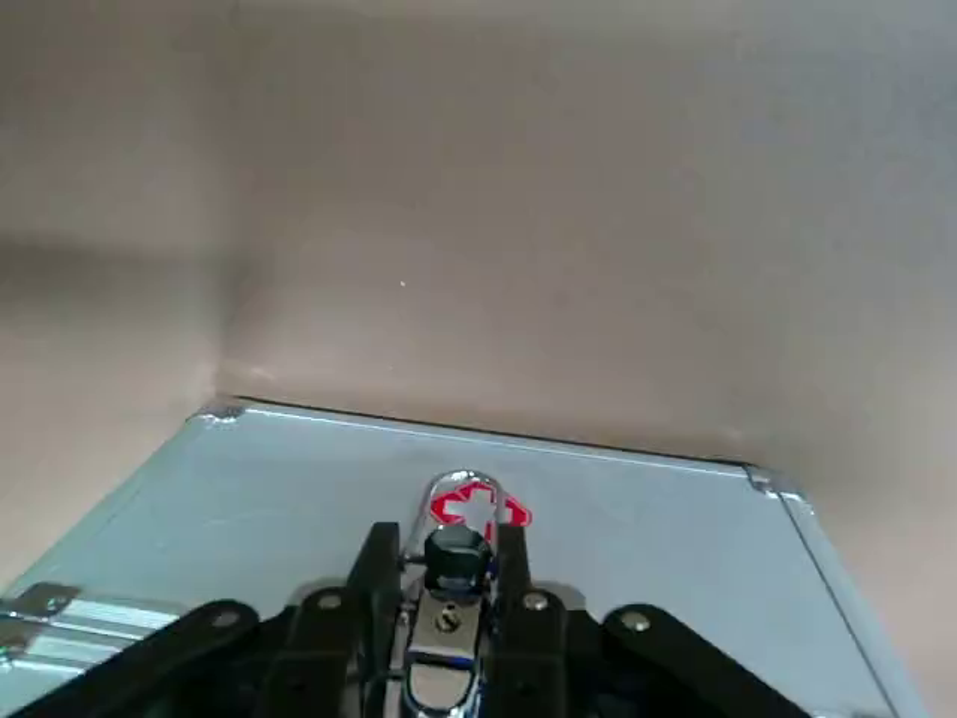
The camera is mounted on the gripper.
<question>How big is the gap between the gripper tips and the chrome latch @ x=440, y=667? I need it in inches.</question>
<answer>1.3</answer>
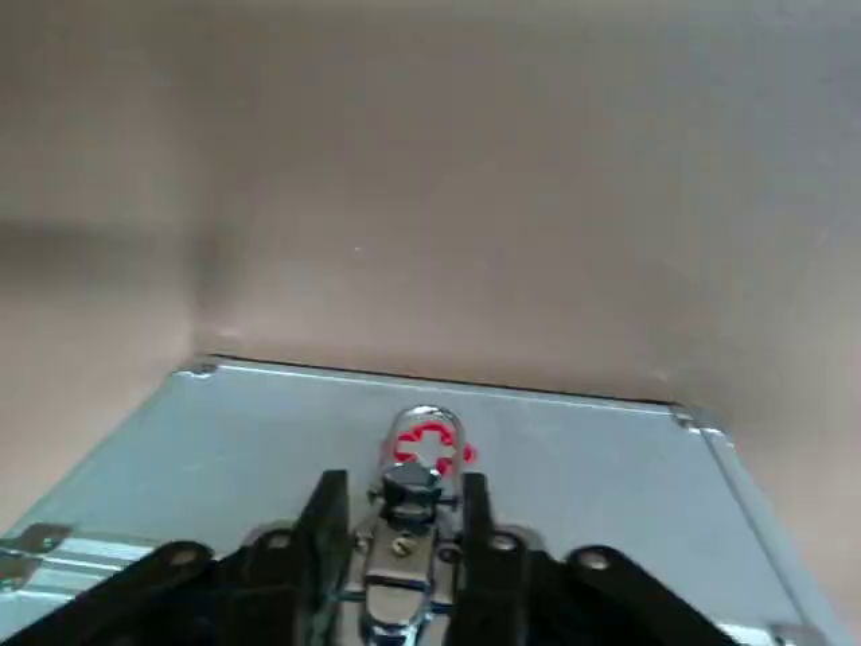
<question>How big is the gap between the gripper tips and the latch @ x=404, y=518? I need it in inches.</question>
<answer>0.4</answer>
